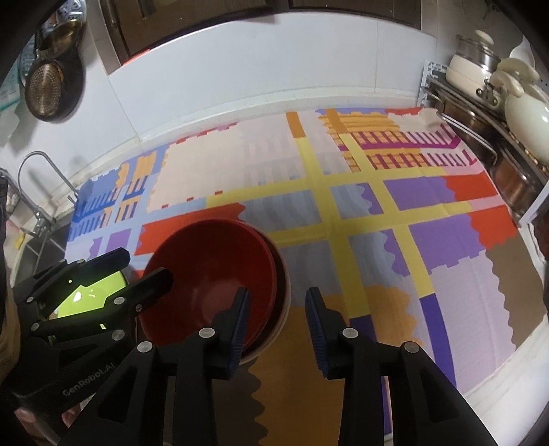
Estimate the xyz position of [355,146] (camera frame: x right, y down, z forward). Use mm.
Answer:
(134, -154, 323)

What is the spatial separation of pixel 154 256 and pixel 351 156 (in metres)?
0.307

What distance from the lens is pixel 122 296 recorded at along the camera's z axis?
0.088 meters

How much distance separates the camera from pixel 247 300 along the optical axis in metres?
0.107

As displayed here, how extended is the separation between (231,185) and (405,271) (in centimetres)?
25.9

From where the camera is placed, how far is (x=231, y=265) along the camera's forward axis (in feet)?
0.606

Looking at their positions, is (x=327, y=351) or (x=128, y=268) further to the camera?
(x=128, y=268)

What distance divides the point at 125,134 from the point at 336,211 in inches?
19.38

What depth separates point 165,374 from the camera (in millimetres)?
60

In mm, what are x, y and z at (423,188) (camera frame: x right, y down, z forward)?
(219, -71, 258)

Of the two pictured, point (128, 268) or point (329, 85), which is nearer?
point (128, 268)

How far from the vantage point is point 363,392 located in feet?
0.149

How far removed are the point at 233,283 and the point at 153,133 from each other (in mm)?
421

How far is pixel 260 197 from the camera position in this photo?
283mm

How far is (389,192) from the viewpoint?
0.856 feet

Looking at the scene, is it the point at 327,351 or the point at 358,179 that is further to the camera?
the point at 358,179

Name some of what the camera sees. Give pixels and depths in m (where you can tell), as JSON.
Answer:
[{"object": "red bowl", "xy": [213, 274], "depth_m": 0.188}, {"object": "faucet", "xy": [39, 152]}, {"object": "strainer", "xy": [45, 89]}, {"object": "green plate", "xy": [86, 292]}, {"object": "colourful mat", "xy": [343, 206], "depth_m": 0.258}]

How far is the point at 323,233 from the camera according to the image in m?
0.240
